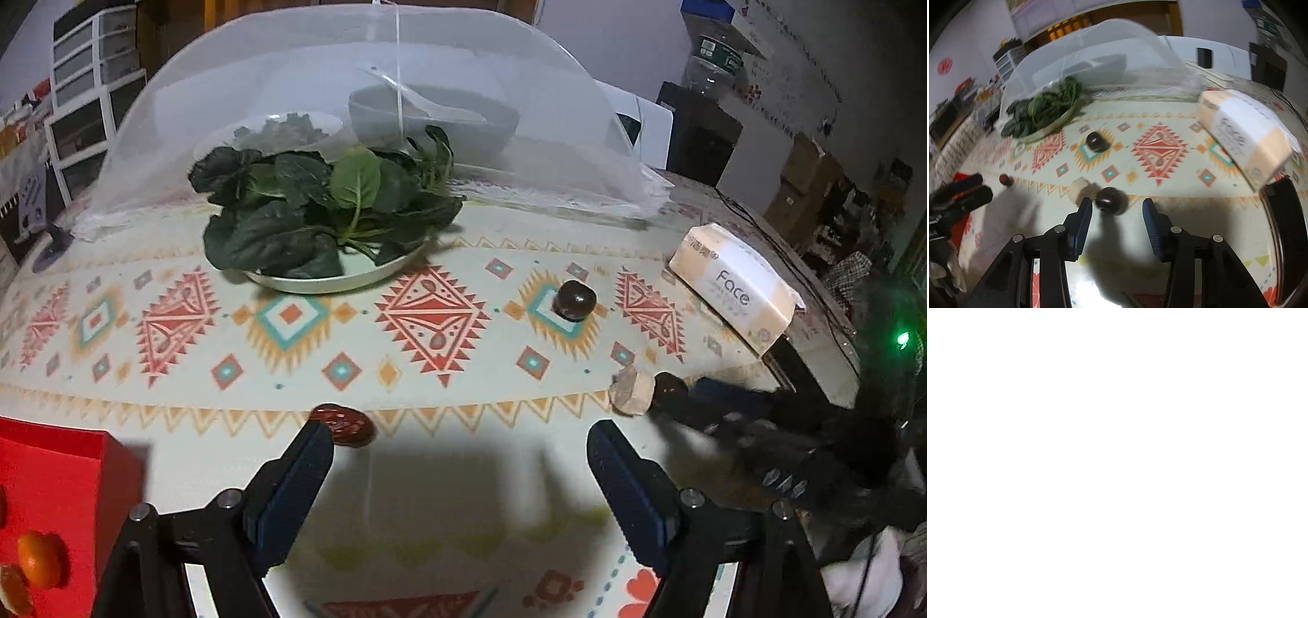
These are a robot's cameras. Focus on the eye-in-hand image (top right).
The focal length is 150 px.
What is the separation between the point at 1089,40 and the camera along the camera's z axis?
0.907 ft

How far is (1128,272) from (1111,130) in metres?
0.194

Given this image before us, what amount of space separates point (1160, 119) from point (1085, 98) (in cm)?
20.0

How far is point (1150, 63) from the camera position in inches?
9.35

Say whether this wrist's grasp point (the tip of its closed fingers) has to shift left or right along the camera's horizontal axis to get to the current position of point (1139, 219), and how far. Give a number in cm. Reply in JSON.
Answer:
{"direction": "right", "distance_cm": 2.1}

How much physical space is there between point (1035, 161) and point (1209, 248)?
252 millimetres

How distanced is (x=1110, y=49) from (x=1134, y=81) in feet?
0.376

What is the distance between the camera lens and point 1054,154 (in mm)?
219

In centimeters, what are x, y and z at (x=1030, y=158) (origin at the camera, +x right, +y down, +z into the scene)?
(-15.4, -0.9, 23.0)

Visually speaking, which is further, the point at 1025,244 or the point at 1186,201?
the point at 1186,201

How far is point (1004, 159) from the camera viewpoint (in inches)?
10.13

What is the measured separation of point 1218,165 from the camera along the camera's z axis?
0.143 meters

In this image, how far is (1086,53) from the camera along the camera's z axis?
0.936 feet

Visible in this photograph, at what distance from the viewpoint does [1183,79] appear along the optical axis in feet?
0.700

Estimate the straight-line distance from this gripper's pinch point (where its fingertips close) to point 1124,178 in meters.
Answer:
0.040

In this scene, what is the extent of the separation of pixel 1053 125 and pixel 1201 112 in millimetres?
253

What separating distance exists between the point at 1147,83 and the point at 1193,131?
5.54 inches

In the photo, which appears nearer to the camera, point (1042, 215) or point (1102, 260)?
point (1102, 260)

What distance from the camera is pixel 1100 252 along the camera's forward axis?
116mm

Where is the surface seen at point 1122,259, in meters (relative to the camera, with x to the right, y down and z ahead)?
(0.006, 0.084, 0.108)

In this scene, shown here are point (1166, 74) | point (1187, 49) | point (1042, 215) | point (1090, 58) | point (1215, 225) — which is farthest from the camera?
point (1187, 49)

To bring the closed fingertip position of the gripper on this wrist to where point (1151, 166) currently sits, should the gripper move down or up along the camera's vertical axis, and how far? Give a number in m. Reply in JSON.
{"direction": "up", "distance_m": 0.033}

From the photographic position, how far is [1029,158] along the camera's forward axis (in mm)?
230

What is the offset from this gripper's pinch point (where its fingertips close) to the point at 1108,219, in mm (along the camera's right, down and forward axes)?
(-9, 18, 7)

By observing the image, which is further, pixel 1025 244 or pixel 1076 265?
pixel 1076 265

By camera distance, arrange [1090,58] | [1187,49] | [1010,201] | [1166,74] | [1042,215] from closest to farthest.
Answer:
[1042,215]
[1010,201]
[1166,74]
[1090,58]
[1187,49]

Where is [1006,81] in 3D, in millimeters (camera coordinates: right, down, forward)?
(-1182, -886, 1039)
